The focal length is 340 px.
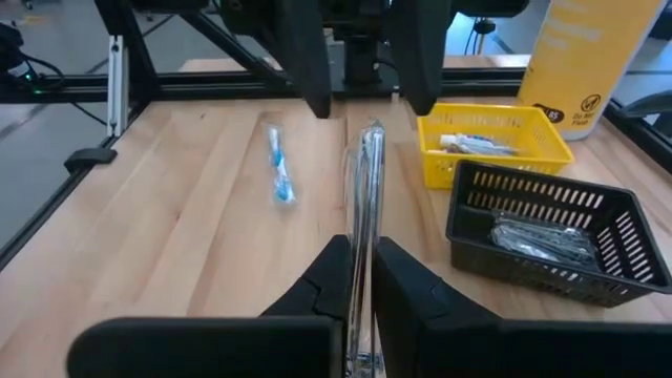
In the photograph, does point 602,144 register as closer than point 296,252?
No

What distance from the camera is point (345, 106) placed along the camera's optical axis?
54.1 cm

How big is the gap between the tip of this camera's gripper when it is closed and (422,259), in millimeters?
229

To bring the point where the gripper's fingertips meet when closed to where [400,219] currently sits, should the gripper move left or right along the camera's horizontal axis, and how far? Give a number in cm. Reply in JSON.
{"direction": "right", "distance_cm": 6.1}

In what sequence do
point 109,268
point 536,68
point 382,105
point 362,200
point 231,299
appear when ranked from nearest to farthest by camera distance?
point 362,200
point 231,299
point 109,268
point 536,68
point 382,105

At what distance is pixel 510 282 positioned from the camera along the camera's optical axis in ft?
0.975

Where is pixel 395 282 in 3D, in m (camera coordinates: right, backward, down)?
(0.014, -0.075, 0.020)

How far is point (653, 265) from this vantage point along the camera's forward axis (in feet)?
0.825

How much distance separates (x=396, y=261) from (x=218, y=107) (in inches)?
20.89

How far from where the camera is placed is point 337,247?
9.4cm

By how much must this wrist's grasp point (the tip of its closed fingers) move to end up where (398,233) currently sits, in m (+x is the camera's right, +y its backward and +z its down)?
(0.056, -0.237, 0.024)

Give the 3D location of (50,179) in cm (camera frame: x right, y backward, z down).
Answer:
(-36.4, -43.5, -1.6)

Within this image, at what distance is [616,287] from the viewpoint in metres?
0.249

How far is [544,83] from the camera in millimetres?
435

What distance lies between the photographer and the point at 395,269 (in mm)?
80

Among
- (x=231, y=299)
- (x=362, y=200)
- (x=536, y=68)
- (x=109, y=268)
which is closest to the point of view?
(x=362, y=200)

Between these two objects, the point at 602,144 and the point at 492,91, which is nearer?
the point at 602,144

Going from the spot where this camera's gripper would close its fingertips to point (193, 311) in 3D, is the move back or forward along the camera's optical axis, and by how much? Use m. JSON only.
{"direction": "forward", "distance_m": 0.177}

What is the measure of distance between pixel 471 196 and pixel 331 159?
0.176 m

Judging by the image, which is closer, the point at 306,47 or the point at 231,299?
the point at 306,47

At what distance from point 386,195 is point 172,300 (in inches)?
9.40

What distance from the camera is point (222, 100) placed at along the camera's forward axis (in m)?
0.569

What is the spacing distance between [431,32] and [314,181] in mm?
307

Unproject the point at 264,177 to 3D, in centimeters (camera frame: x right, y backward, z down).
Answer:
(-8.3, -41.4, -1.6)

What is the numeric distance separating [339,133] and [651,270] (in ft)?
1.164

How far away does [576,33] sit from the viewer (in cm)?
38.4

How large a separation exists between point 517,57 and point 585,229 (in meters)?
0.454
